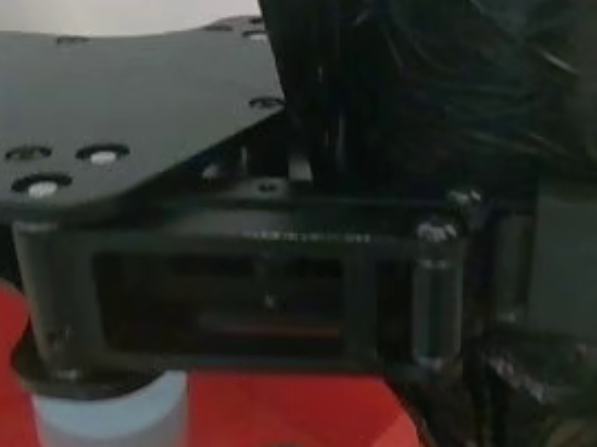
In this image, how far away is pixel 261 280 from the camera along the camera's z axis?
98 millimetres

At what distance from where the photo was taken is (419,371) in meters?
0.10

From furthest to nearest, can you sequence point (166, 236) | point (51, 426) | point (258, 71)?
point (51, 426)
point (258, 71)
point (166, 236)

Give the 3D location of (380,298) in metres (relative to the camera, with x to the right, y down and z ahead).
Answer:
(0.009, 0.008, 0.096)

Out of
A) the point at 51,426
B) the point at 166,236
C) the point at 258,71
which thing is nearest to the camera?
the point at 166,236

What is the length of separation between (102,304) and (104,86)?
0.133 feet

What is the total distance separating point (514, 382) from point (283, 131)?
4.5 centimetres

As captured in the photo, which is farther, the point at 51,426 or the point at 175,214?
the point at 51,426

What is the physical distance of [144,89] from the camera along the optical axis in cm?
12.6

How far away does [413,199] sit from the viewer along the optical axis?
0.10 meters

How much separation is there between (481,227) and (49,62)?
0.07 metres

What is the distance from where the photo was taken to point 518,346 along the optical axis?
105mm

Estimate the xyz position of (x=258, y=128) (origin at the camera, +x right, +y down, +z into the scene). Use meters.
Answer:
(-0.005, -0.012, 0.113)

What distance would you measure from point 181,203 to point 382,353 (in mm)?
28

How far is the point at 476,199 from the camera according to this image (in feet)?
0.32

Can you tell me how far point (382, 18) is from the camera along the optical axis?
98mm

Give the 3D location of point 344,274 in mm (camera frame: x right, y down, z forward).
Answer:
(5, 6, 95)

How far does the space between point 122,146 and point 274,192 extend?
0.02 meters

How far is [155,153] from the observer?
0.339 feet

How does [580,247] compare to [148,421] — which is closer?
[580,247]

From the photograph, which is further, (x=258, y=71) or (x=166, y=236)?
(x=258, y=71)

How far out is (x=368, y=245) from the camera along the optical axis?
9.2 centimetres
